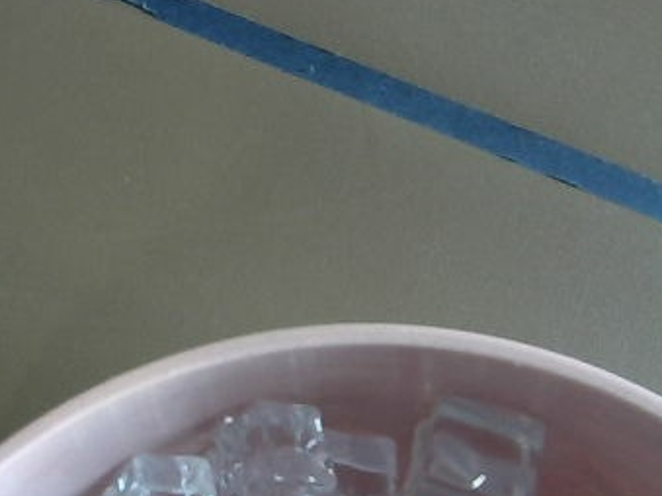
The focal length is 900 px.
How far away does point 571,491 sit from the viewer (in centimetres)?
19.0

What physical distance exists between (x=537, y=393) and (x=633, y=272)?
10.7 cm

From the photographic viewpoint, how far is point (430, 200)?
25.7 cm

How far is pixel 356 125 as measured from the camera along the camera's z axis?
0.259 meters

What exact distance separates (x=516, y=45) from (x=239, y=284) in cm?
10.3

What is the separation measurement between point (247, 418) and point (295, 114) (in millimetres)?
103

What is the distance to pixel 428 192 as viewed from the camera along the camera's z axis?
0.257 m

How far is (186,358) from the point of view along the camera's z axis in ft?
0.484

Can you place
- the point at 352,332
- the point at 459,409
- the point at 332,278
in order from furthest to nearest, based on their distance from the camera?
the point at 332,278 > the point at 459,409 > the point at 352,332

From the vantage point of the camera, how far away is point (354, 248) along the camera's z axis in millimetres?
254

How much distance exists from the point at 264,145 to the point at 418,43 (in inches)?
2.07

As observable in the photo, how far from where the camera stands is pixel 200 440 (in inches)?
7.44

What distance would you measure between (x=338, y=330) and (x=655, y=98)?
0.156 metres

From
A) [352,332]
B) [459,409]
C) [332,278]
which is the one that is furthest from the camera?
[332,278]

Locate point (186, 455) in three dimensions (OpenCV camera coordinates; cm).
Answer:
(-3.1, 4.4, 18.8)

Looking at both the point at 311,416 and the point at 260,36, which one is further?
the point at 260,36

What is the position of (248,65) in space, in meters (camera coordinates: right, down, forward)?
(-0.024, -0.052, 0.261)

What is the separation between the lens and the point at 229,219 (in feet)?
0.830

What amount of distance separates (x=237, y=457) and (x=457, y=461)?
0.150ft

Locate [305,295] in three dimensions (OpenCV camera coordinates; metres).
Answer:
(-0.007, 0.013, 0.251)

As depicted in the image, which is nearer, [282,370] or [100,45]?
[282,370]

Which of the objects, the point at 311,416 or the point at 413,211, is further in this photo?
the point at 413,211

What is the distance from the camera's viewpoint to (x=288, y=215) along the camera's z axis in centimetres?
25.4
